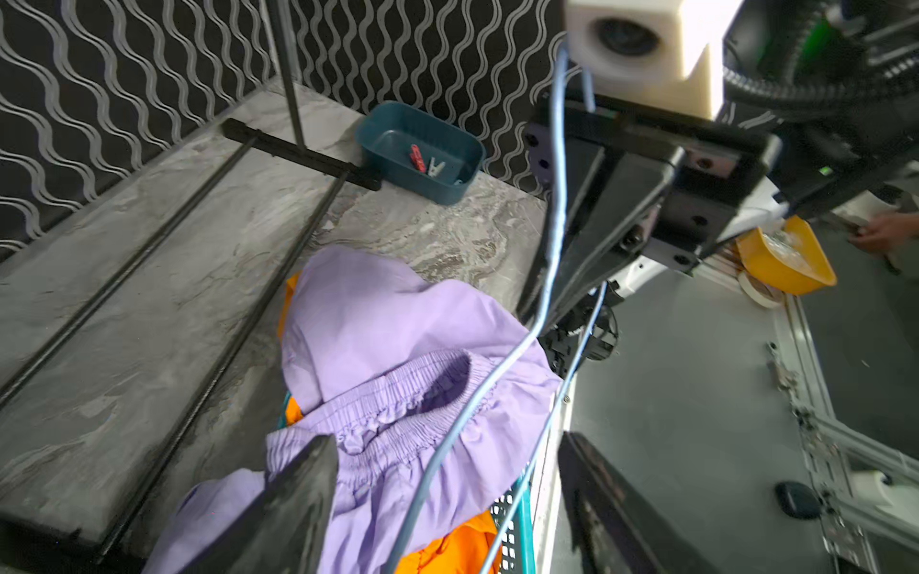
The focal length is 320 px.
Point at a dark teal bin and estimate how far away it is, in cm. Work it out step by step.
Location: (397, 126)
Opposite edges: (361, 124), (473, 178)
Size in the image = √((473 - 361)² + (178 - 124)²) = 124 px
Real size ≈ 24.9 cm
Distance = focal length × real size / size in the image = 320 × 24.9 / 124 = 64.3 cm
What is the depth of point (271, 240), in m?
0.531
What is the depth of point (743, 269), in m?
0.767
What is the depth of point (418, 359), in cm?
35.4
